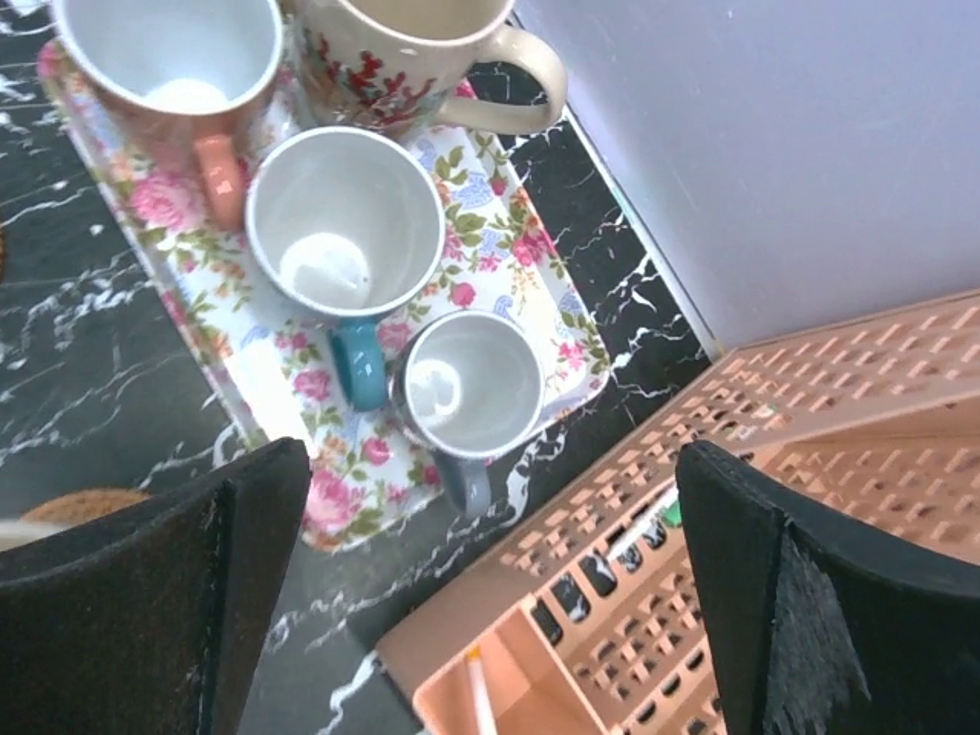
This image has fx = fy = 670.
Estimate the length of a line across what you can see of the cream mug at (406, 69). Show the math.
Real size ≈ 12.5 cm
Edge pixels: (299, 69), (564, 69)
Apparent size = 564 − 299 = 265 px
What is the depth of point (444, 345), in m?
0.34
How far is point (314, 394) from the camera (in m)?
0.36
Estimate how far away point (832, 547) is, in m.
0.08
